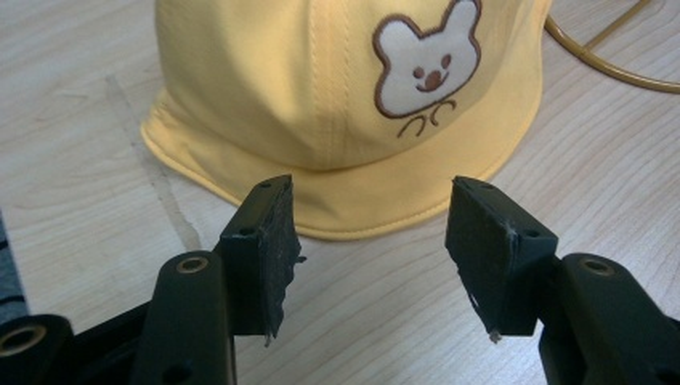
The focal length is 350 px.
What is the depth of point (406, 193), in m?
0.17
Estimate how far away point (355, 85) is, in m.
0.12
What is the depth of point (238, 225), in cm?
7.8
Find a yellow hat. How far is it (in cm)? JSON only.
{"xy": [369, 97], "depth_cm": 12.5}
